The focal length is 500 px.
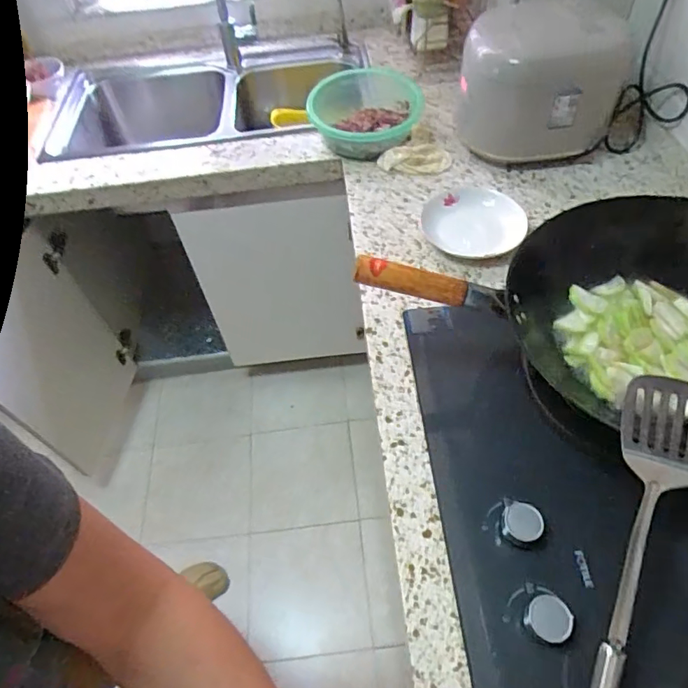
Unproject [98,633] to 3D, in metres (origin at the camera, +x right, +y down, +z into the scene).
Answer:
(-0.151, 0.178, 0.309)

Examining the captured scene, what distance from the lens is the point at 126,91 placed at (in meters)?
1.343

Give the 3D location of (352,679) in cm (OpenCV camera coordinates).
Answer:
(2.0, 77.2, 115.7)

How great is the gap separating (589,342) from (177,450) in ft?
3.866

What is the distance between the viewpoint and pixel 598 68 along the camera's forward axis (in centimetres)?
87.9

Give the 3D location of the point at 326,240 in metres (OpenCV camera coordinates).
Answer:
(-0.042, -0.246, 1.191)

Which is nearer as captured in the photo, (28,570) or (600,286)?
(28,570)

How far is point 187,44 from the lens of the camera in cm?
126.7

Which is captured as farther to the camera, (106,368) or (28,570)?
(106,368)

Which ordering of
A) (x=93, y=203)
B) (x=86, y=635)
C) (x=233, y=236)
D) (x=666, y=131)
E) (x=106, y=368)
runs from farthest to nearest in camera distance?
(x=106, y=368) > (x=233, y=236) > (x=93, y=203) > (x=666, y=131) > (x=86, y=635)

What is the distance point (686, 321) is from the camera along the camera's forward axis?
602 millimetres

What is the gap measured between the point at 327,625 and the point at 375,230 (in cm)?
95.2

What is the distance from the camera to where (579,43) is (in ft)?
2.942

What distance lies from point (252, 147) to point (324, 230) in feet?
0.775

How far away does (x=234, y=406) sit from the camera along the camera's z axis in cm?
155.9

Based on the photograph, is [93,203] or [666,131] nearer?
[666,131]

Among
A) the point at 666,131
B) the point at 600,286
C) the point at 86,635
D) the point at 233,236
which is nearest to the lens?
the point at 86,635

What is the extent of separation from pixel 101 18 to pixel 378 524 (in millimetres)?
1476

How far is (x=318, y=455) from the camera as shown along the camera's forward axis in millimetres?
1455

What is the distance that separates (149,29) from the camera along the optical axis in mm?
1269

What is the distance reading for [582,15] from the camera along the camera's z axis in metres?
0.876

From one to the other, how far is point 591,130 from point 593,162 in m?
0.074

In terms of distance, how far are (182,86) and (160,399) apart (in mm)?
876
